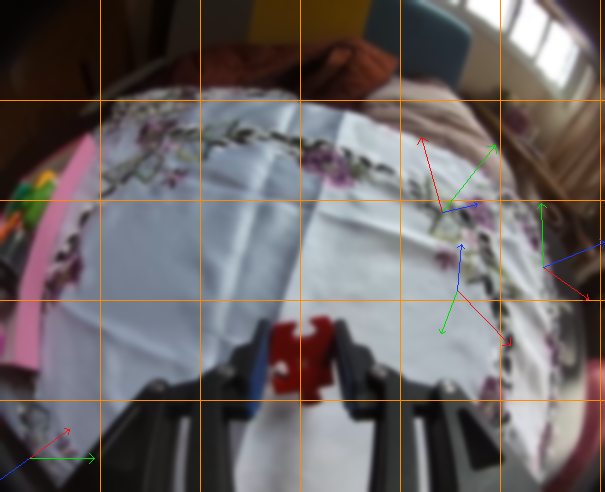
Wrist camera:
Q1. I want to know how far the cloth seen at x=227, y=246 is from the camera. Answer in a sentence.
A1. The cloth seen at x=227, y=246 lies at roughly 6.3 in from the camera.

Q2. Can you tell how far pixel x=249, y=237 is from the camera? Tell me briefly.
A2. Looking through the camera, pixel x=249, y=237 is about 6.6 in away.

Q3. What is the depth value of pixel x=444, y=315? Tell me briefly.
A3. The z-distance from the camera to pixel x=444, y=315 is 6.3 in.

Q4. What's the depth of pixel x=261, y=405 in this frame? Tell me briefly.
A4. The distance from the camera to pixel x=261, y=405 is 4.6 in.

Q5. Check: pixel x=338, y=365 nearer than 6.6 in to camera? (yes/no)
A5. yes

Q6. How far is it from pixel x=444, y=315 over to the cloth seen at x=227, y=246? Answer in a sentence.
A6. From pixel x=444, y=315 to the cloth seen at x=227, y=246 it is 7.0 in.

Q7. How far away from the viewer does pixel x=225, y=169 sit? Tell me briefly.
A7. In camera coordinates, pixel x=225, y=169 has a depth of 7.6 in.

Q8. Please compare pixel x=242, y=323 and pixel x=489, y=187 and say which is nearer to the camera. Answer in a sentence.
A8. When pixel x=242, y=323 and pixel x=489, y=187 are compared by distance to the camera, the closer is pixel x=242, y=323.

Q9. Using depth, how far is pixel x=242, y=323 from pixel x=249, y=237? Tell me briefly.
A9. distance from pixel x=242, y=323 to pixel x=249, y=237 is roughly 2.5 in

